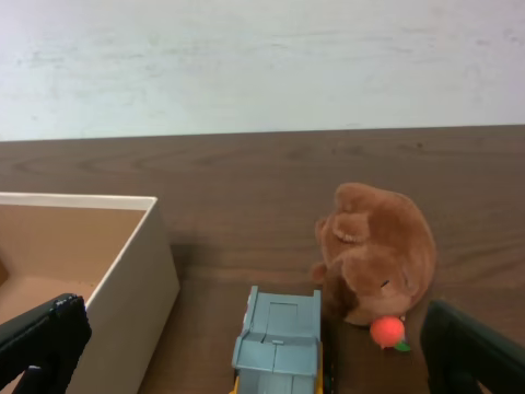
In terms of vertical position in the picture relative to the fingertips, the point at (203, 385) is further down.
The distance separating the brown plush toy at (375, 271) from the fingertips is 0.175m.
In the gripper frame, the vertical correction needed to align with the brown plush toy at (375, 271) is 0.079m down.
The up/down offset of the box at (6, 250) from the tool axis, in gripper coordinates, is 0.113m down.
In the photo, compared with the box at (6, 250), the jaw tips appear lower.
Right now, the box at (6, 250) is 0.330m from the gripper tips.
